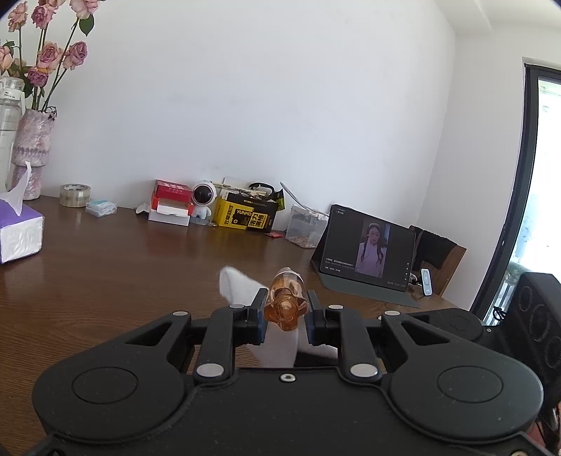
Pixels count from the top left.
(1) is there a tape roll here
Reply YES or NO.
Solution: YES
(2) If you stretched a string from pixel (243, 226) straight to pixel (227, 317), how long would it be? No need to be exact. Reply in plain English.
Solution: I'd say 30 inches.
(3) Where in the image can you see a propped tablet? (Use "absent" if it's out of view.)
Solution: (368, 252)
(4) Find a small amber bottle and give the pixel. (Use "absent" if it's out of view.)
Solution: (284, 310)
